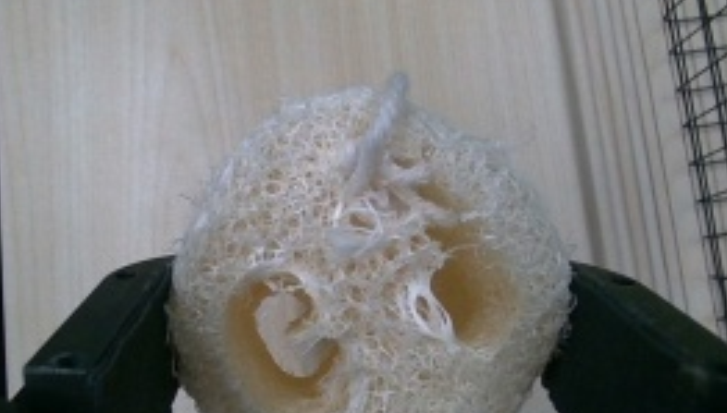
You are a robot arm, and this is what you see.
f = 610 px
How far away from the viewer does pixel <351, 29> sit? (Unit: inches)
9 in, roughly.

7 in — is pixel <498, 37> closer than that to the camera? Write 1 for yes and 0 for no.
0

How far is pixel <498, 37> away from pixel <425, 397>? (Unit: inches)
Approximately 7 in.

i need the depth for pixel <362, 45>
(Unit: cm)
Roughly 23 cm from the viewpoint.

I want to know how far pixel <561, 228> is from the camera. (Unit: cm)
The camera is 22 cm from pixel <561, 228>.

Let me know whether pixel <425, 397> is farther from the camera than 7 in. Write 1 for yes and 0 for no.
0

